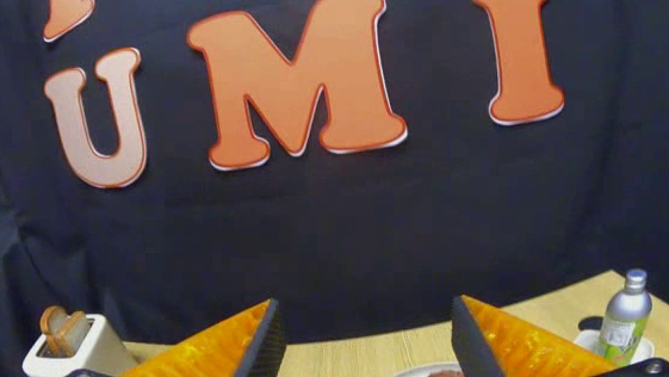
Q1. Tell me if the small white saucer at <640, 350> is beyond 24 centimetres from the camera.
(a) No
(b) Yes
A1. b

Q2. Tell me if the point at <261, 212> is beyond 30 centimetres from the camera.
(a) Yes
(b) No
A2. a

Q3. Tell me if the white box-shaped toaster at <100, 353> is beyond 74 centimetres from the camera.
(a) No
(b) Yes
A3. a

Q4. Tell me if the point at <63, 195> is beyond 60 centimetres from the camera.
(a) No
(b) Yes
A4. b

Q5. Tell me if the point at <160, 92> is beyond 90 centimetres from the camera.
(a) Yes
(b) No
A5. b

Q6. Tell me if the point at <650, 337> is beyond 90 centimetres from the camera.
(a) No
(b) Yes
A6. a

